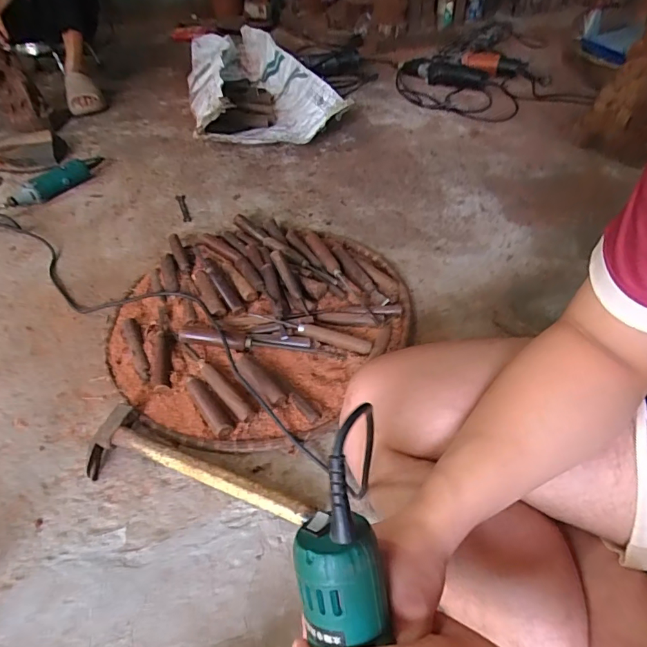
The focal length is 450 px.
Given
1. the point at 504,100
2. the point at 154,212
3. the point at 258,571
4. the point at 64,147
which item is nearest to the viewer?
the point at 258,571

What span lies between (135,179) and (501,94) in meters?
1.066

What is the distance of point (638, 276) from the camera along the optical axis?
30.9cm

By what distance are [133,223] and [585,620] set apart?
37.99 inches

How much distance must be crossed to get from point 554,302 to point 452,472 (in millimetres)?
560

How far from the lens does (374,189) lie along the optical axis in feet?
3.474

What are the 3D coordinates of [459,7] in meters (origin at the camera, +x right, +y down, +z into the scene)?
(0.505, -1.171, 1.662)

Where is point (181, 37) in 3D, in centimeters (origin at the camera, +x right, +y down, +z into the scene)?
(-51.7, -103.9, 163.2)

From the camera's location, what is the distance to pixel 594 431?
366mm

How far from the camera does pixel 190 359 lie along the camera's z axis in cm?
68.9

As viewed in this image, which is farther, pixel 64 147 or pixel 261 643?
pixel 64 147

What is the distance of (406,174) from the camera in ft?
3.605

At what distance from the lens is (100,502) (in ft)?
1.816

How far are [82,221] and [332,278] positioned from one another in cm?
55.0

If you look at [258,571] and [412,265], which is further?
[412,265]

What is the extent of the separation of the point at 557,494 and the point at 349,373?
353mm

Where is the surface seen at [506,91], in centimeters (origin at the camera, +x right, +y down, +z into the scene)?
(55.2, -69.8, 135.1)

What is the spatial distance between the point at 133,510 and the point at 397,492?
1.107ft

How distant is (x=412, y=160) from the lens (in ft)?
3.732

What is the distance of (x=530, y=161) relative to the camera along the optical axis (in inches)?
44.27

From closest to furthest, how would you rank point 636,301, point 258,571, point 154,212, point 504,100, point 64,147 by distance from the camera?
point 636,301, point 258,571, point 154,212, point 64,147, point 504,100

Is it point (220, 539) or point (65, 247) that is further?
point (65, 247)

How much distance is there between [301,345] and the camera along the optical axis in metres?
0.713
